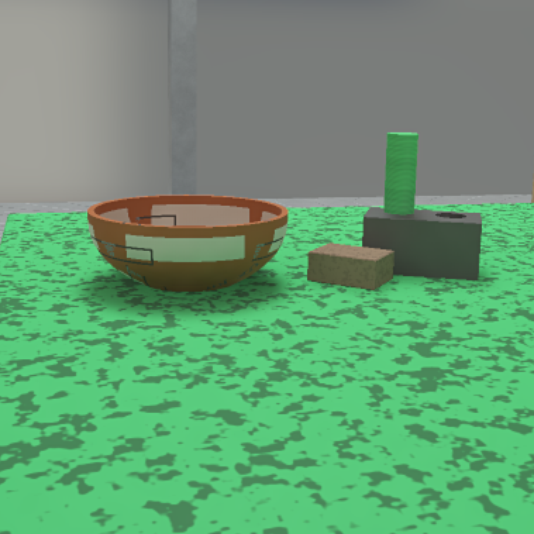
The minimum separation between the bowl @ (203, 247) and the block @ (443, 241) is 0.061 metres.
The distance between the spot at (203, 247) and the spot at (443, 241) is 0.192 metres.
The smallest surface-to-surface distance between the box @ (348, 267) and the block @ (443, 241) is 0.007 metres.
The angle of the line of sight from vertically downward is 77°.
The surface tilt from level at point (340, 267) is 90°.
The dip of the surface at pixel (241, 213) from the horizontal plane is 81°.
